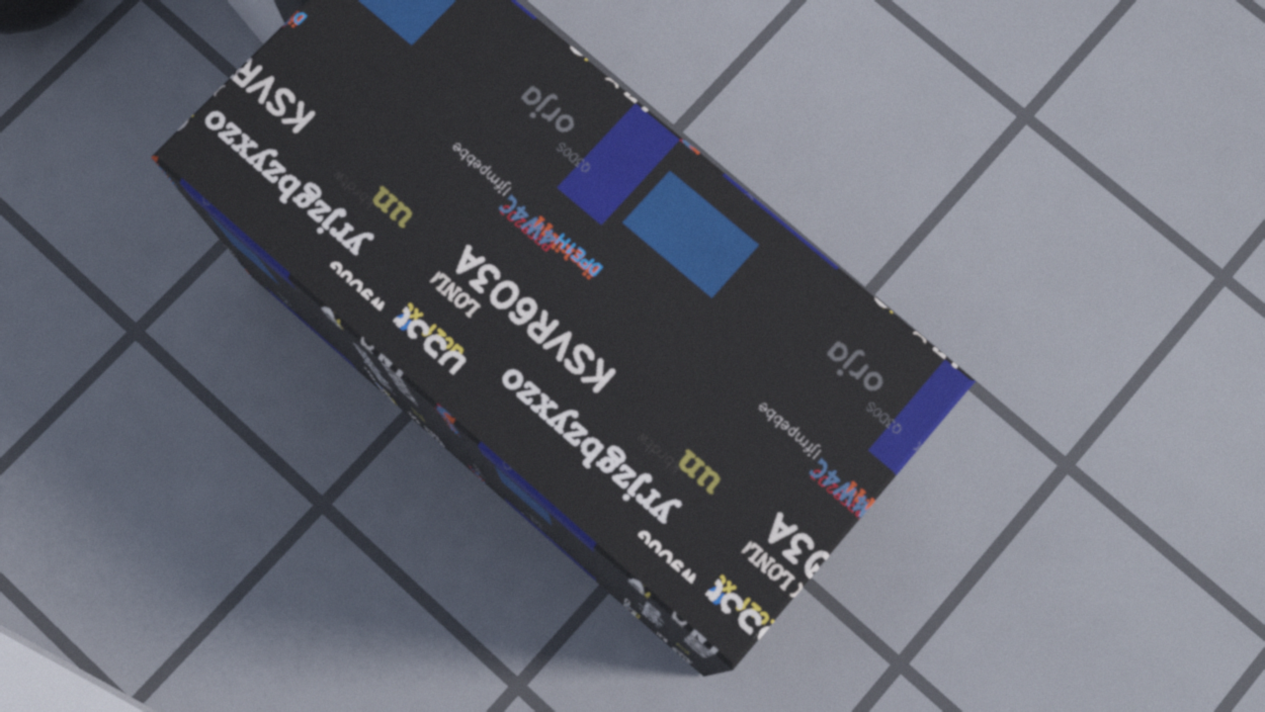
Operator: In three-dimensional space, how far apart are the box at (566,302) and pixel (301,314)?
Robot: about 7.9 centimetres
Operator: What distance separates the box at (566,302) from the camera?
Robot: about 25.3 centimetres
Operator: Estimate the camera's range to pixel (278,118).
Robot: about 26.0 centimetres
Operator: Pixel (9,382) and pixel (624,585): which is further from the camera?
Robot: pixel (9,382)
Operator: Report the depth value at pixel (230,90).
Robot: about 26.0 centimetres
